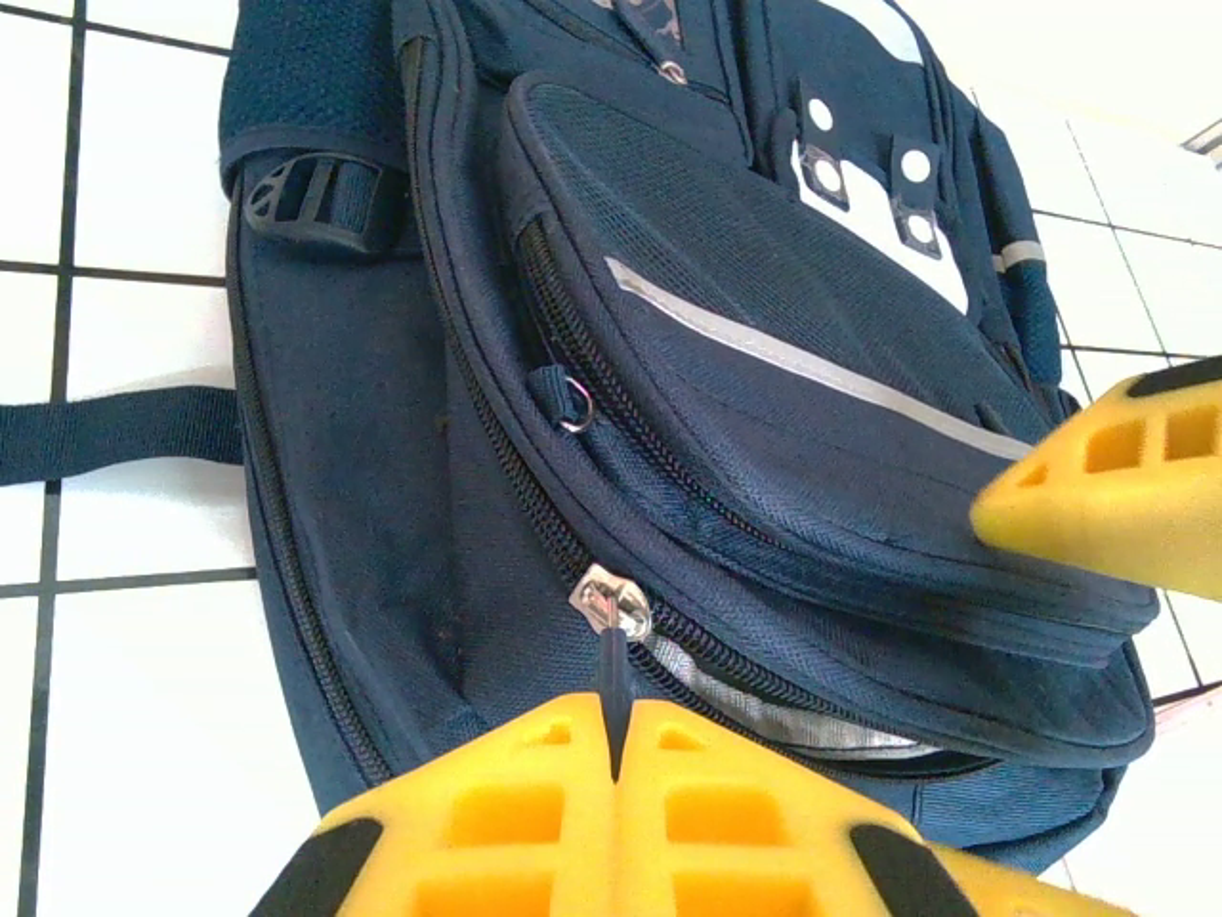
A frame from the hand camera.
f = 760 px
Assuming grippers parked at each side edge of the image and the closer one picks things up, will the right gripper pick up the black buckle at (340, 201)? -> no
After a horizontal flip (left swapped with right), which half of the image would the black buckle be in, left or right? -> right
